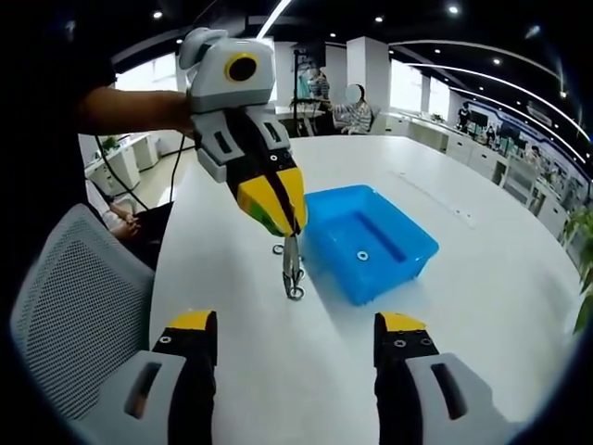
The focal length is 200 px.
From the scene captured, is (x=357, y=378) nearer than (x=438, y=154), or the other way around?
(x=357, y=378)

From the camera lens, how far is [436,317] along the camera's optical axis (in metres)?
0.168

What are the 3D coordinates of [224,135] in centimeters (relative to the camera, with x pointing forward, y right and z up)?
(13.7, -5.8, 7.3)

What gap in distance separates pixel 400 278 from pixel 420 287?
0.053m

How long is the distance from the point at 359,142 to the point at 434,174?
1.248 ft

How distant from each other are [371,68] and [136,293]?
4.781 m

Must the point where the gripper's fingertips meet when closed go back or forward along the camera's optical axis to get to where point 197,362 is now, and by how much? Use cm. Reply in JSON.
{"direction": "back", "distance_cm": 7.1}

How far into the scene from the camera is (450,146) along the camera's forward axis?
176.4 centimetres

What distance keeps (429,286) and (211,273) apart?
28.4cm

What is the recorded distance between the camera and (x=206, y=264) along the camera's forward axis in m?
0.245

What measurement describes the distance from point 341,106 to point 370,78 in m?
2.212

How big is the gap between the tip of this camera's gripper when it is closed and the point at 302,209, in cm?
7.6

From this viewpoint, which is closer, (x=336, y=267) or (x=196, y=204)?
(x=336, y=267)

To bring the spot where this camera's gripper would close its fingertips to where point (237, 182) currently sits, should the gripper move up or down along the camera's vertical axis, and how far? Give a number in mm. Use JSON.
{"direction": "up", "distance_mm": 93}

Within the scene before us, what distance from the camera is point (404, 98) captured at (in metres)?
3.691

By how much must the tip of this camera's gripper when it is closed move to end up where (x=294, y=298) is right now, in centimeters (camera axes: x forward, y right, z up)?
(8.2, -0.8, -1.7)

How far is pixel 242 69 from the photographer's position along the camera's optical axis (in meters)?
0.113

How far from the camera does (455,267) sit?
0.730 feet

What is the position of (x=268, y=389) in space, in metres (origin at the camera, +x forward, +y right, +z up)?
(0.126, -0.025, -0.142)

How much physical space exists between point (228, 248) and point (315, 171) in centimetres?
32.0

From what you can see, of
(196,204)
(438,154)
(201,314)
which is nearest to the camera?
(201,314)

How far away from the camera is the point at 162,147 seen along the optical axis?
11.090 feet

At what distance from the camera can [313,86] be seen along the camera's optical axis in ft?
5.291

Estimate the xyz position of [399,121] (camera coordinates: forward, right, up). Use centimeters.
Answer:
(259.7, 170.2, 175.2)

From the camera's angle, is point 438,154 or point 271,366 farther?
point 438,154

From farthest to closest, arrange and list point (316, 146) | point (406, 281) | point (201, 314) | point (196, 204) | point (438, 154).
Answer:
point (438, 154) → point (316, 146) → point (196, 204) → point (406, 281) → point (201, 314)

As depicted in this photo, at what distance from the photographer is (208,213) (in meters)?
0.345
